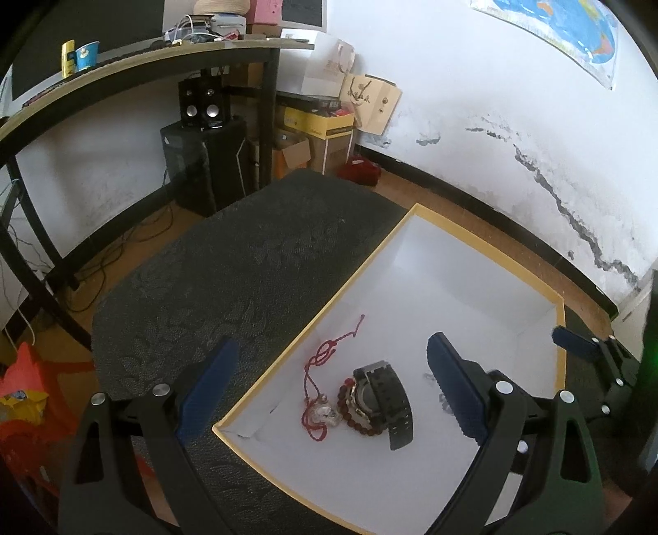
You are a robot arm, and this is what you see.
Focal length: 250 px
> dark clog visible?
no
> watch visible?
yes
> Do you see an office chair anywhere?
no
